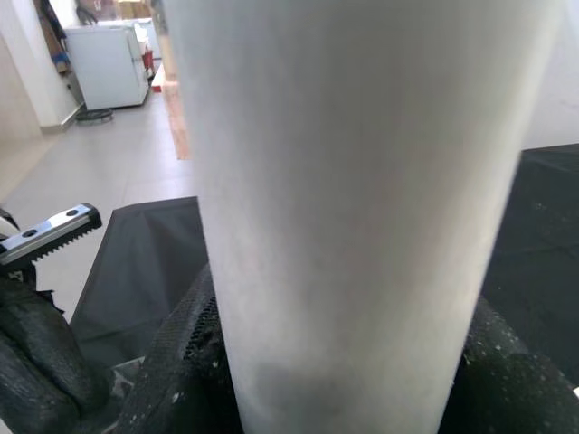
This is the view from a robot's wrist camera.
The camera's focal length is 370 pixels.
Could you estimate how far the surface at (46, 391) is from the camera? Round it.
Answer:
12 cm
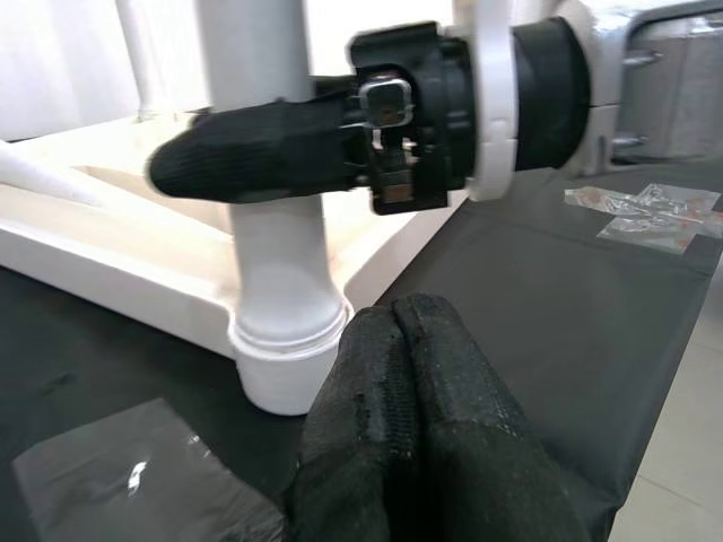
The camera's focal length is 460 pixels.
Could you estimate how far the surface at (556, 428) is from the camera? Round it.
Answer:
20 cm
